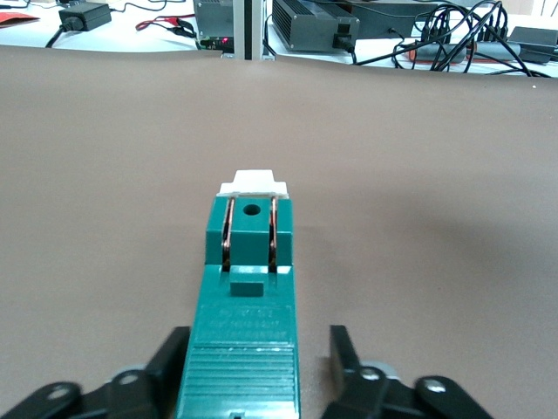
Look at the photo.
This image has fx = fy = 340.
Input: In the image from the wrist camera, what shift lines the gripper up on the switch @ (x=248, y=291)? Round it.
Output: You'd go 0 centimeters to the left and 3 centimeters up.
